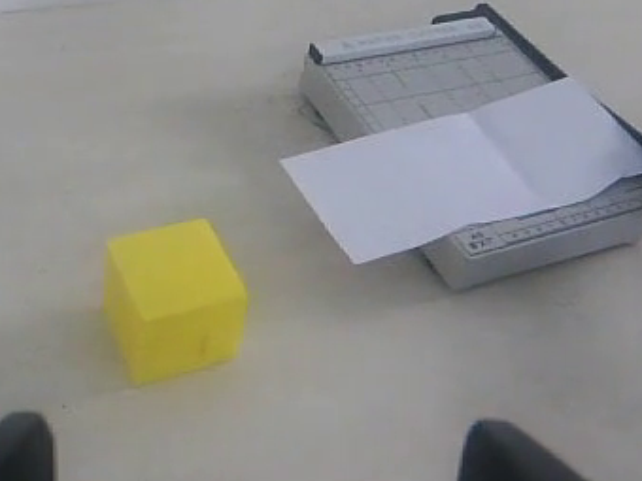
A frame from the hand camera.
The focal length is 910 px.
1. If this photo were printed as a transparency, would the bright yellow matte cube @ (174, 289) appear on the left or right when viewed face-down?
right
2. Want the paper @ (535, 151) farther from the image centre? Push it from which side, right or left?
left
